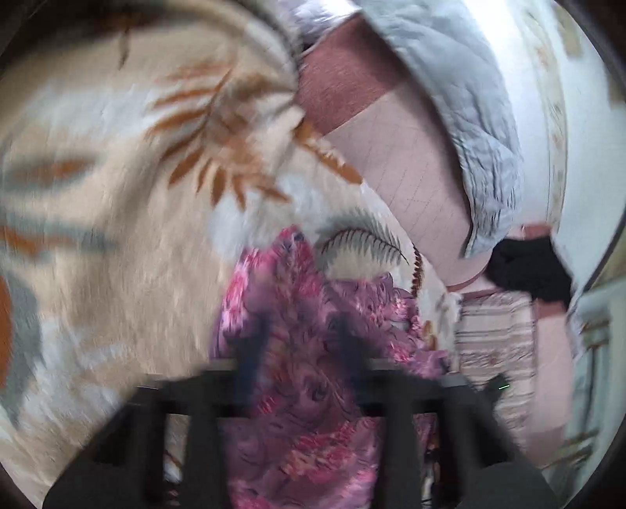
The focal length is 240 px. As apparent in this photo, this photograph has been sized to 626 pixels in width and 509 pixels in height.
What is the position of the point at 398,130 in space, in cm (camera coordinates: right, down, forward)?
(13.6, -18.0, 29.2)

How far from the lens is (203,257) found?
0.407ft

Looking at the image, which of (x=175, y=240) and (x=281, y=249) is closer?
(x=175, y=240)

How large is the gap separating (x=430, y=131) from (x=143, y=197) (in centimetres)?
35.7

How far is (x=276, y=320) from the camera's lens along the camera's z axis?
140 mm

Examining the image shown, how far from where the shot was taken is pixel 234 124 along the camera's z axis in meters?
0.154

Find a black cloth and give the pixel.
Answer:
(528,270)

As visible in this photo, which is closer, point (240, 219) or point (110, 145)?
point (110, 145)

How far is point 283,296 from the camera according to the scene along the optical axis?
14.8cm

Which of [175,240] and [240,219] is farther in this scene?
[240,219]

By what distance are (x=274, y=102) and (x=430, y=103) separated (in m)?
0.219

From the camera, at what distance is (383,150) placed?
1.058 ft

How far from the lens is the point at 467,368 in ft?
2.097

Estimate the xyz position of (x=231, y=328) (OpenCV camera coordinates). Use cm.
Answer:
(-4.0, 3.9, 12.3)

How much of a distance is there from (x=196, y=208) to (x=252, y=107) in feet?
0.343

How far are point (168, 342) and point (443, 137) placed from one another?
0.397m

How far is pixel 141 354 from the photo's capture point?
88 mm

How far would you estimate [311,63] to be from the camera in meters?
0.236
